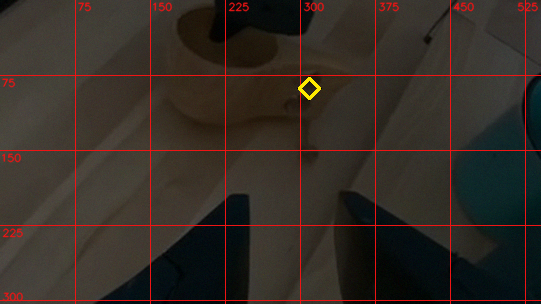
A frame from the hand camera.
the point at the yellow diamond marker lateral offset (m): right 0.04
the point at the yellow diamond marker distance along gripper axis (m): 0.31
